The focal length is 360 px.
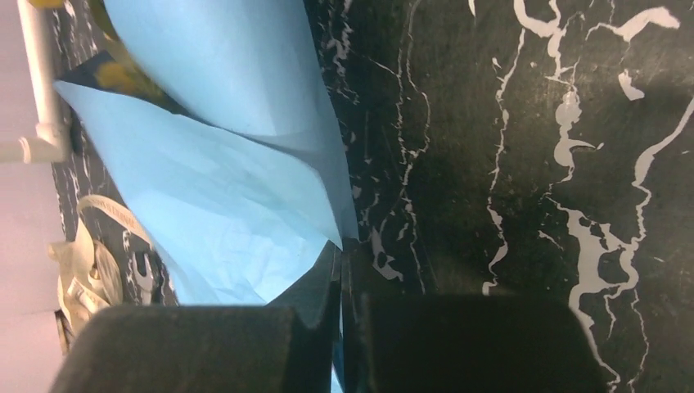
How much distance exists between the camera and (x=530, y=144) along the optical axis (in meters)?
0.147

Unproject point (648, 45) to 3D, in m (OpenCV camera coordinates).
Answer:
(0.103, -0.053, 0.120)

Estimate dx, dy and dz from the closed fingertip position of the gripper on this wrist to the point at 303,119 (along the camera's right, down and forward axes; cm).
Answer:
(-1.1, -5.3, 0.4)

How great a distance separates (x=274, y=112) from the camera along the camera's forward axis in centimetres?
15.4

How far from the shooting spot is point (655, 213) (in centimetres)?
12.6

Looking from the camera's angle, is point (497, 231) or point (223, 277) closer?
point (497, 231)

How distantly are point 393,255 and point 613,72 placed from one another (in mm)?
126

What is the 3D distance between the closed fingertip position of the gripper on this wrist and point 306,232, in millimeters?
18

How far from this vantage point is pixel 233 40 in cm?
14.9

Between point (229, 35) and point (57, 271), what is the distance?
2.465 feet

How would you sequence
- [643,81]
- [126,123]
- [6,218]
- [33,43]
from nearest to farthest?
[643,81], [126,123], [33,43], [6,218]

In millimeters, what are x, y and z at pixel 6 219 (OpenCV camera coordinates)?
(-580, 33, 597)

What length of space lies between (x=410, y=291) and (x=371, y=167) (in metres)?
0.071

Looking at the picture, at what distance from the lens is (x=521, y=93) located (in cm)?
14.5

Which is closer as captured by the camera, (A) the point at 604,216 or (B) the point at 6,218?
(A) the point at 604,216

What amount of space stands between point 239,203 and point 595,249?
0.156 meters

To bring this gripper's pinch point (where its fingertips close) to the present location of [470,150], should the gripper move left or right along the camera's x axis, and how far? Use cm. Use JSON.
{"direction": "right", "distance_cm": 6.4}

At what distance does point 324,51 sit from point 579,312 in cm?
17.9

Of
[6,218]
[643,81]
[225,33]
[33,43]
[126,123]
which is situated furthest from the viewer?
[6,218]

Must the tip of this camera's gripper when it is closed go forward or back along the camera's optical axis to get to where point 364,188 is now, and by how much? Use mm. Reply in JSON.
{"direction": "forward", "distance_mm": 51}

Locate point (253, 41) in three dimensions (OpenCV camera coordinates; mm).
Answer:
(-40, -66, 148)

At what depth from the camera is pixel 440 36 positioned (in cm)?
16.0

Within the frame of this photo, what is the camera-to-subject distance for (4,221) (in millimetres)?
596

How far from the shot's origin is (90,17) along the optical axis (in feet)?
1.216

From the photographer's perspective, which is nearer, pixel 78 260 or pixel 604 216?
pixel 604 216

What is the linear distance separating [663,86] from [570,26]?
0.038 m

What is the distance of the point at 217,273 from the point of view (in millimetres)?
189
